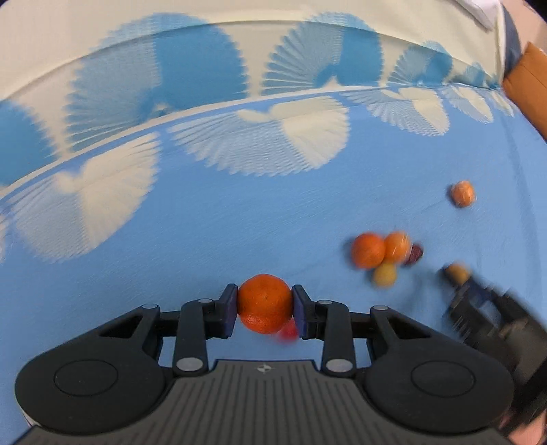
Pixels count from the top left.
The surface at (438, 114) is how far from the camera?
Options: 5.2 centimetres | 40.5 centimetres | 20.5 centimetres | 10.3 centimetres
40.5 centimetres
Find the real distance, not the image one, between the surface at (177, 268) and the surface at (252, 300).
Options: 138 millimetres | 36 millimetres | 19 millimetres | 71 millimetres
138 millimetres
